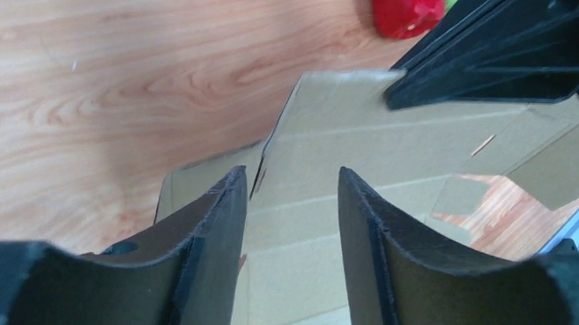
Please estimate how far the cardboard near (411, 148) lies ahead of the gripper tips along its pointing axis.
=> 5.4 cm
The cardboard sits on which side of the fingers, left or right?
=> Right
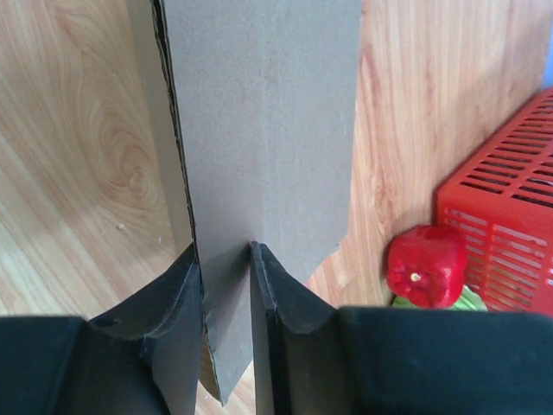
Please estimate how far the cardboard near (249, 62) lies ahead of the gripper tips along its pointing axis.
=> 3.5 cm
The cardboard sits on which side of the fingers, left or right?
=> Right
